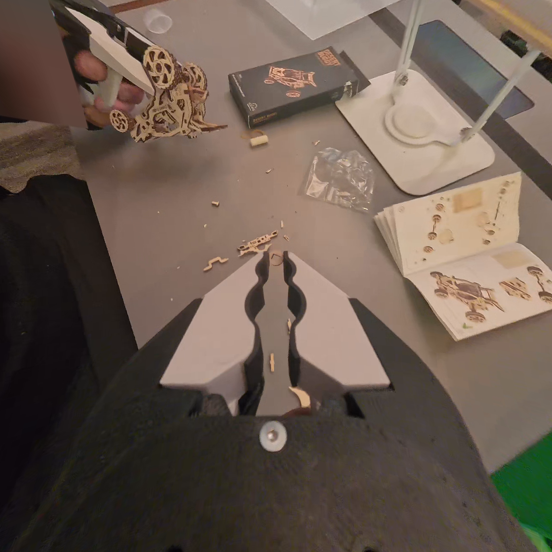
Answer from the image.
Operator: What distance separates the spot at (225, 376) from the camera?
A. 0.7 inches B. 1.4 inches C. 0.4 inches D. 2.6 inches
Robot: D. 2.6 inches
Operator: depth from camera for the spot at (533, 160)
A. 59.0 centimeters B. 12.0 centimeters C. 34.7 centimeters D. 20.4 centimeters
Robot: C. 34.7 centimeters
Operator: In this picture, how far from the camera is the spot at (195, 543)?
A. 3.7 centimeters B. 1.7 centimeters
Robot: A. 3.7 centimeters
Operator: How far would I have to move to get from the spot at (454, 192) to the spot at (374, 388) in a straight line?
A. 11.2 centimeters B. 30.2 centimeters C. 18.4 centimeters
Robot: B. 30.2 centimeters
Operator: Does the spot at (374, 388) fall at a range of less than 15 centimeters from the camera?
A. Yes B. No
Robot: A. Yes
